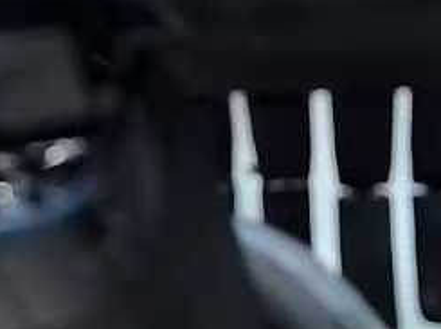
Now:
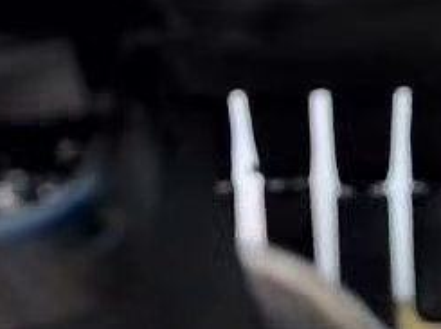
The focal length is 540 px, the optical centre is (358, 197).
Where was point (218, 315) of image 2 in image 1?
on the gripper
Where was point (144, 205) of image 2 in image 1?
on the gripper
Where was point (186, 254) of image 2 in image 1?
on the gripper
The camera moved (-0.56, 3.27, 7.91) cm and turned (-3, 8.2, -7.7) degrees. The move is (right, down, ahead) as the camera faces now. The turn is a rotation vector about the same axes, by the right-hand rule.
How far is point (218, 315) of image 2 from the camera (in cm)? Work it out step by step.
Same point in image 1: it moves with the camera, so can't triangulate
Depth by eye ≈ 7.2 cm
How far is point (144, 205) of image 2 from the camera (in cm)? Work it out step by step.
Same point in image 1: it moves with the camera, so can't triangulate
Depth by eye ≈ 6.2 cm
